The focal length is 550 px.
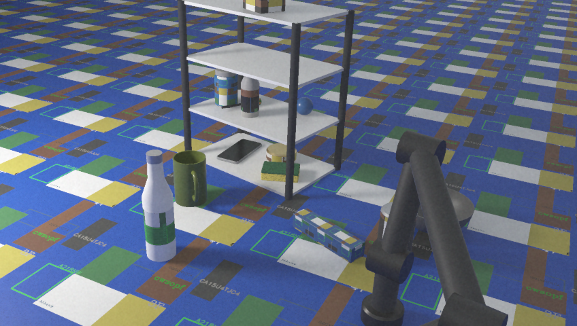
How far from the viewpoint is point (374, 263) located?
3.031 ft

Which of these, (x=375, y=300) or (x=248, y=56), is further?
(x=248, y=56)

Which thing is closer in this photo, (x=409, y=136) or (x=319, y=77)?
(x=409, y=136)

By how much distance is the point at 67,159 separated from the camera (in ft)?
4.997

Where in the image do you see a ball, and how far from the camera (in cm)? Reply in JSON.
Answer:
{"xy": [304, 106], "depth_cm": 145.4}

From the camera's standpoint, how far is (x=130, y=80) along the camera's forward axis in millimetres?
2167

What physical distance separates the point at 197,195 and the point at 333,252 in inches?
13.42

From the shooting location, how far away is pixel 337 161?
1.516m

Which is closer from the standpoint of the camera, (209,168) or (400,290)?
(400,290)

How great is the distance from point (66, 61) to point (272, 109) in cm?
127.5

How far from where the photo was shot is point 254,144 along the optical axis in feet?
5.339

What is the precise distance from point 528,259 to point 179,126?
3.570 feet

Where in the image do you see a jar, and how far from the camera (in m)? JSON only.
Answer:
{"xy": [226, 87], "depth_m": 1.480}

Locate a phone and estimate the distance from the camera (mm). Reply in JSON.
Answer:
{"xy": [239, 151], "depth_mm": 1577}

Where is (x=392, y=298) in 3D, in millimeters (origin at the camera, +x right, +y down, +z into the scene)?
(178, 233, 949)

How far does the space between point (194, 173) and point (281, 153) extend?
0.320 metres

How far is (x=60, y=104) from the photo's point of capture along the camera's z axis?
189.9 cm

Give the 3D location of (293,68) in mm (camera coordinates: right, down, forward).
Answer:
(11, -210, 1222)

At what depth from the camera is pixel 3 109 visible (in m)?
1.845

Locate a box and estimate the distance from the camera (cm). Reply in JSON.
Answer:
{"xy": [328, 235], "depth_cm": 117.2}

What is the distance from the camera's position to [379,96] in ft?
6.908
